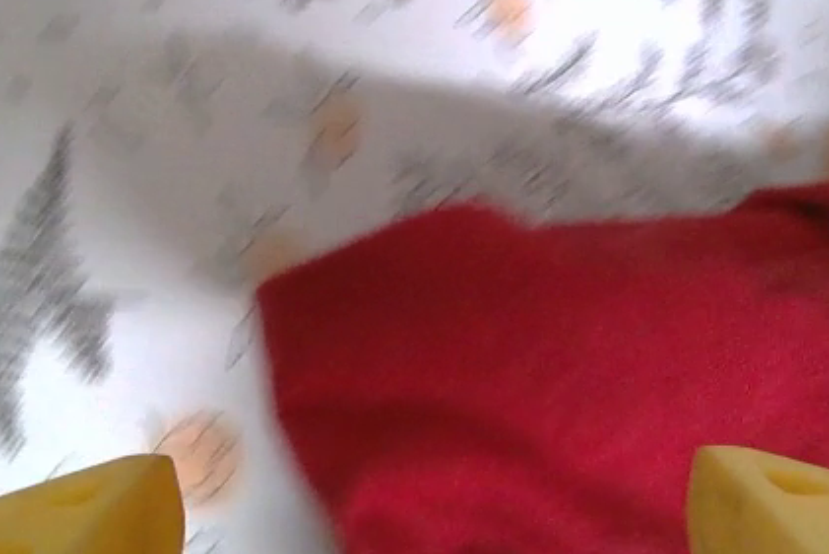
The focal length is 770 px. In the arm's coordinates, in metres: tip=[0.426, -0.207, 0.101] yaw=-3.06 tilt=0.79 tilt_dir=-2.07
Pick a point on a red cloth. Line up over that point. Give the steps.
Red cloth: at (631, 401)
Where the gripper would land: (284, 440)
Gap right in the image ≈ 0.054 m
Gap up in the image ≈ 0.007 m
Image right, in the arm's axes = (cos(yaw), sin(yaw)) = (cos(-3.06), sin(-3.06)) = (-0.997, -0.082)
Image up, in the arm's axes = (-sin(yaw), cos(yaw)) = (0.082, -0.997)
Move = gap right · image right + gap up · image up = 0.054 · (-0.997, -0.082) + 0.007 · (0.082, -0.997) = (-0.053, -0.011) m
Goal = tip + move = (0.426, -0.207) + (-0.053, -0.011) = (0.373, -0.218) m
Length of the move = √((-0.053)² + (-0.011)²) = 0.054 m
Lined up to begin with (within 0.02 m)? 0.054 ≥ 0.02, so no
